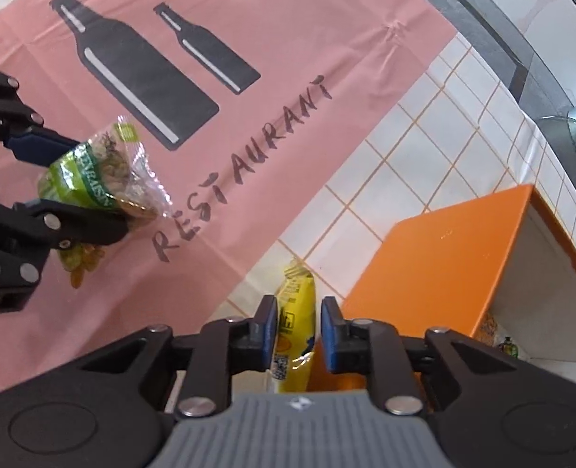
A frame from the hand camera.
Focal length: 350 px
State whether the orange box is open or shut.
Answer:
The orange box is open.
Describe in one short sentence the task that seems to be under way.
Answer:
Small snack packets seem to be getting picked up and put into a box.
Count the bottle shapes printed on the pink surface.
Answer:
Two bottle shapes
Estimate depth: the orange box at (x=439, y=262). Give it in centimeters.
Answer:
16.0
Compare pixel (x=383, y=20) with pixel (x=545, y=207): which one is closer to the camera?
Answer:
pixel (x=545, y=207)
From this vantage point, how far off is the yellow snack packet at (x=295, y=328) (centimeters)?
Answer:
12.6
